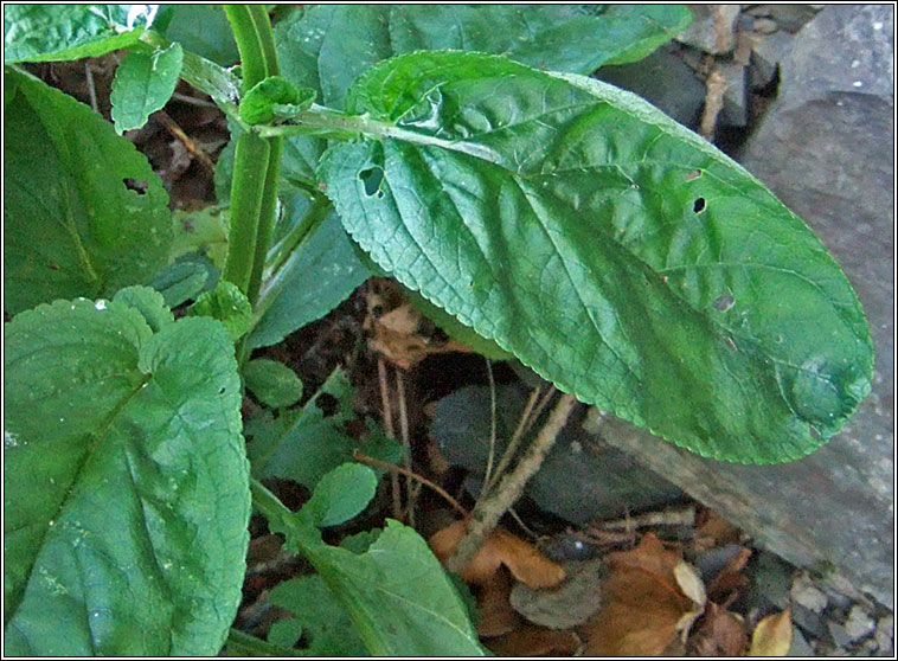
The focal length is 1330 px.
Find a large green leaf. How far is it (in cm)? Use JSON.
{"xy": [603, 251], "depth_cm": 25.5}
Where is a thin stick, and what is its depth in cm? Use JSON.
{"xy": [510, 487], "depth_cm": 35.1}
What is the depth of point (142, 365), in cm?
26.7
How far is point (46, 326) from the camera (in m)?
0.261
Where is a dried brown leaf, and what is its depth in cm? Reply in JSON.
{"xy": [498, 557], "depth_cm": 35.0}
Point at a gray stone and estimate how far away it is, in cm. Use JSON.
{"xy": [661, 84], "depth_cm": 36.4}
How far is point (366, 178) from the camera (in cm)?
25.8
